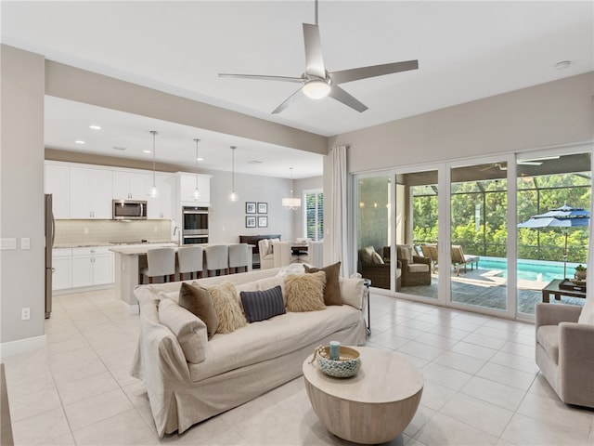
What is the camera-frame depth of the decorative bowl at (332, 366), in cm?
192.4
